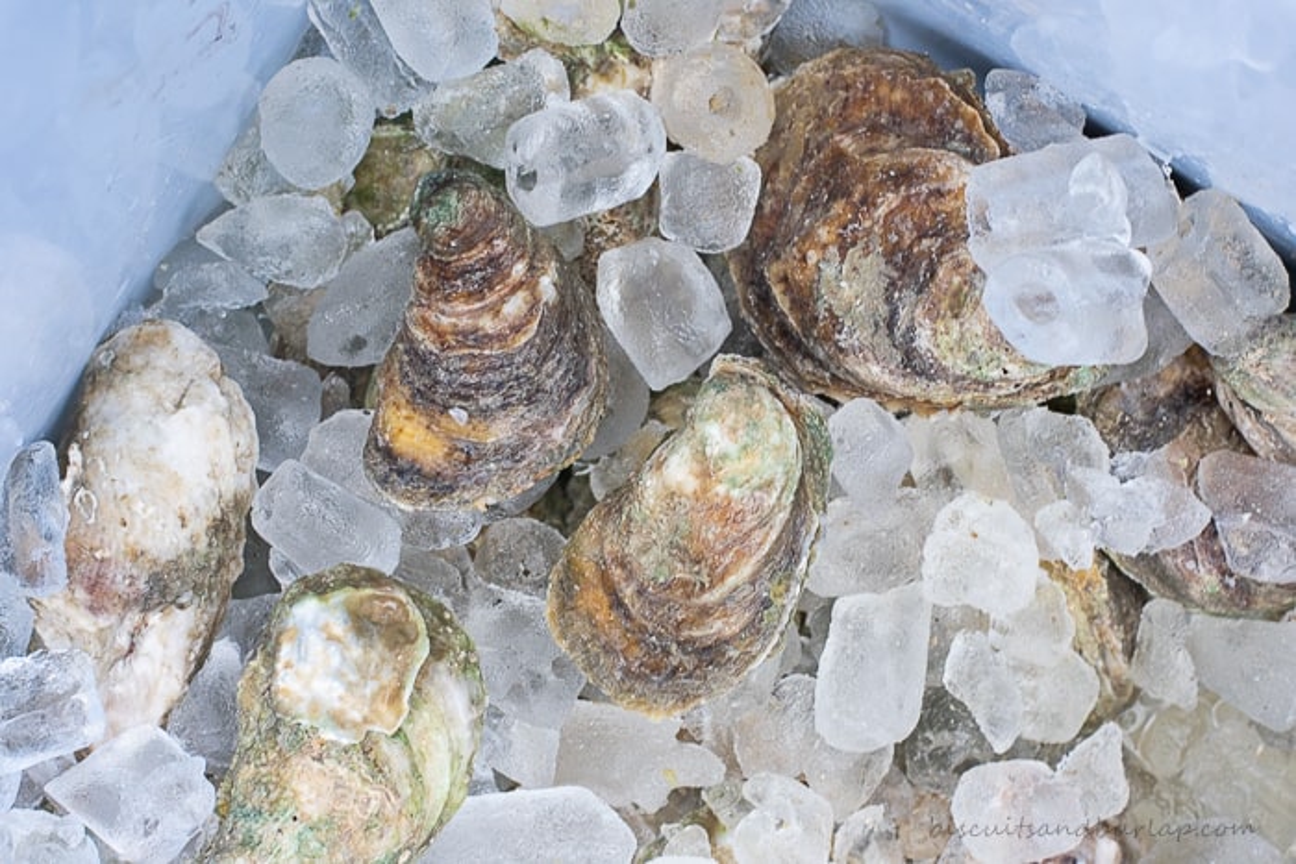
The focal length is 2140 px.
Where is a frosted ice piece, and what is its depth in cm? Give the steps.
Location: (630, 757)
Endpoints: (560, 740), (722, 777)
Span in pixels = sqrt((722 - 560)^2 + (777 - 740)^2) = 166 px
Physical span: about 3.6 cm
Depth = focal length * physical span / span in pixels = 2140 * 3.6 / 166 = 46.4 cm
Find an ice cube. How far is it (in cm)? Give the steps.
Location: (872, 668)
Endpoints: (850, 752), (897, 589)
Span in pixels = sqrt((897 - 850)^2 + (752 - 589)^2) = 170 px
Physical span: about 3.6 cm
Depth = focal length * physical span / span in pixels = 2140 * 3.6 / 170 = 45.3 cm
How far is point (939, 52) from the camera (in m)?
0.468
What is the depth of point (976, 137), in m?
0.448
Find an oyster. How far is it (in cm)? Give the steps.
Location: (152, 517)
Endpoints: (126, 728), (174, 324)
Span in pixels = sqrt((174 - 126)^2 + (728 - 324)^2) = 407 px
Physical span: about 8.3 cm
Depth = focal length * physical span / span in pixels = 2140 * 8.3 / 407 = 43.6 cm
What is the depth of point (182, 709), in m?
0.442
